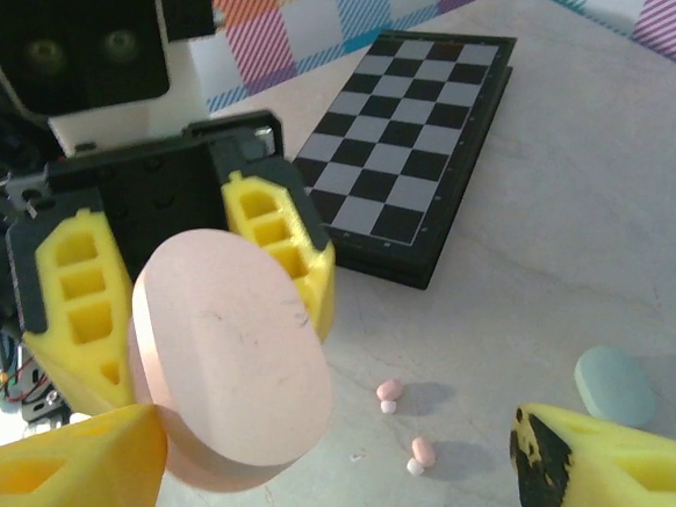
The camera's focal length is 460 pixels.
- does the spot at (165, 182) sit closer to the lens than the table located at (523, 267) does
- Yes.
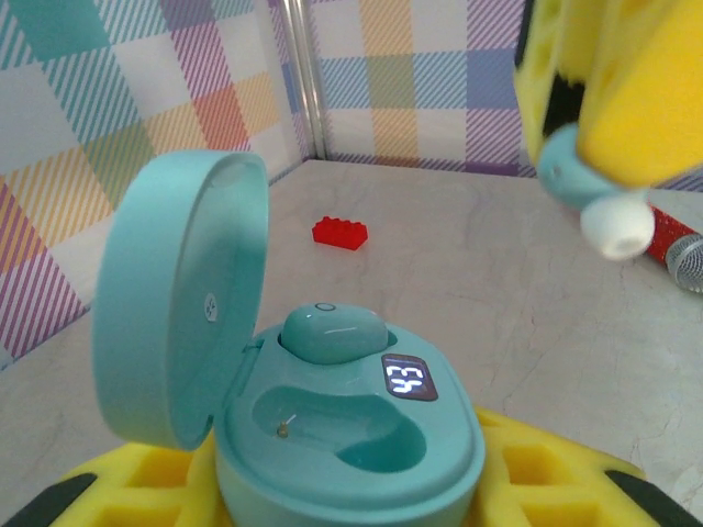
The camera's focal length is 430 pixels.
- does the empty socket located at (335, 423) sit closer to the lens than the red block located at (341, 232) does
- Yes.
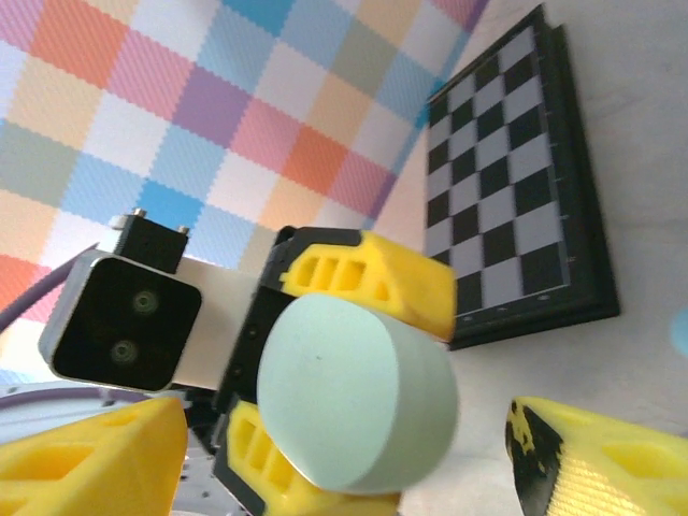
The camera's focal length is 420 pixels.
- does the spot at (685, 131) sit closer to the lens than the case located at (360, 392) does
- No.
